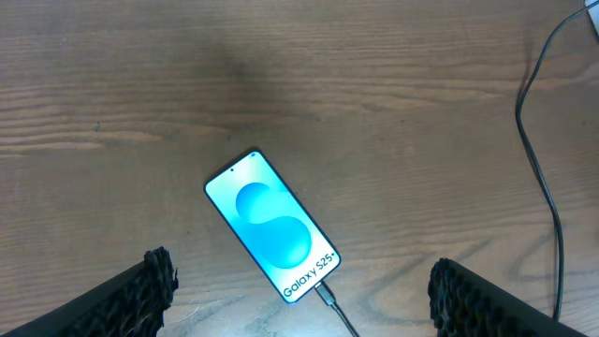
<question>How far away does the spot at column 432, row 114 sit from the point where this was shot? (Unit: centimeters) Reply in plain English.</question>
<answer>About 39.3cm from the camera.</answer>
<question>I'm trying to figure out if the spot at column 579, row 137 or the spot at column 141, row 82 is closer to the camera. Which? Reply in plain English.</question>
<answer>The spot at column 141, row 82 is nearer.</answer>
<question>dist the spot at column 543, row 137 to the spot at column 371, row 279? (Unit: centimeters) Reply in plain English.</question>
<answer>Estimated: 31.1cm.</answer>
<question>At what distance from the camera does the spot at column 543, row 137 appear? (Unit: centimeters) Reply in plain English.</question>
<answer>About 41.0cm.</answer>
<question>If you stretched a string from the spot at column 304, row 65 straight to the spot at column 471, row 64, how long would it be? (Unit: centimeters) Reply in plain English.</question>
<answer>They're about 23.6cm apart.</answer>
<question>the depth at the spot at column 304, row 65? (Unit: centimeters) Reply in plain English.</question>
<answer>Roughly 38.2cm from the viewpoint.</answer>
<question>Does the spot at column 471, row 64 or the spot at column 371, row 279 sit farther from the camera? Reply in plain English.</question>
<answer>It's the spot at column 471, row 64.</answer>
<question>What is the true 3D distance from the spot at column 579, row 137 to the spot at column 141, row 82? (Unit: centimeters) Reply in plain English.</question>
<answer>Close to 57.8cm.</answer>
